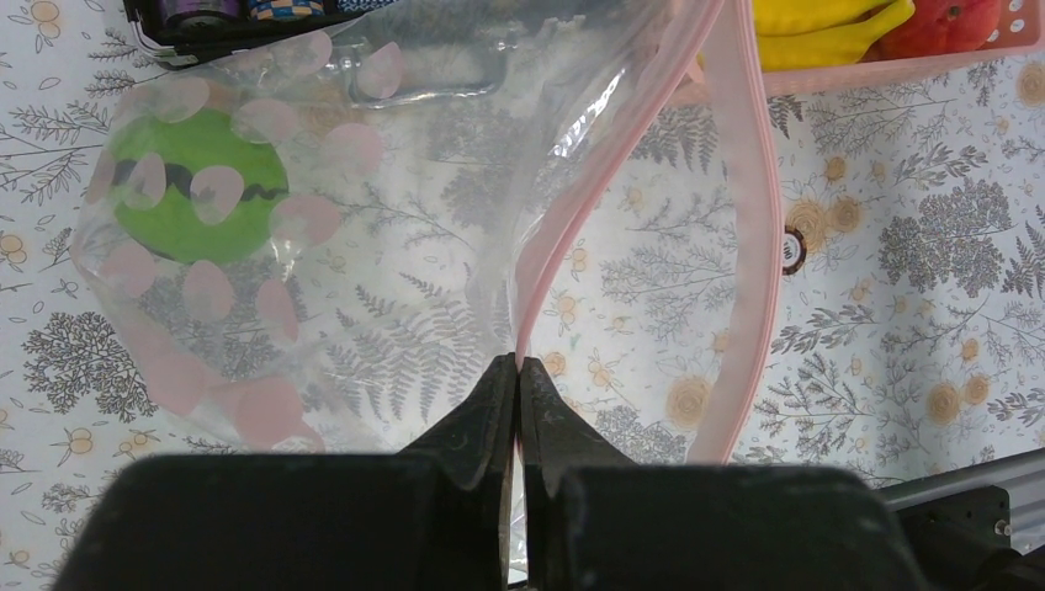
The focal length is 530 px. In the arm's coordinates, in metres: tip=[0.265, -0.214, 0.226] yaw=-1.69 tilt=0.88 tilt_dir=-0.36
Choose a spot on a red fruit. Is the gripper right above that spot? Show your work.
Red fruit: pixel (959, 36)
Going straight down, the gripper lands at: (435, 319)
Gap right in the picture ≈ 0.363 m
Gap up in the picture ≈ 0.203 m
Picture right, in the arm's axes = (cos(yaw), sin(yaw)) = (cos(-1.69), sin(-1.69)) = (-0.119, -0.993)
Picture up, in the arm's axes = (-sin(yaw), cos(yaw)) = (0.993, -0.119)
Move = gap right × picture right + gap up × picture up = 0.363 × (-0.119, -0.993) + 0.203 × (0.993, -0.119) = (0.158, -0.385) m
Target = tip + move = (0.265, -0.214) + (0.158, -0.385) = (0.423, -0.599) m
Distance to move = √(0.158² + (-0.385)²) = 0.416 m
Lined up (within 0.02 m)? 0.416 ≥ 0.02, so no
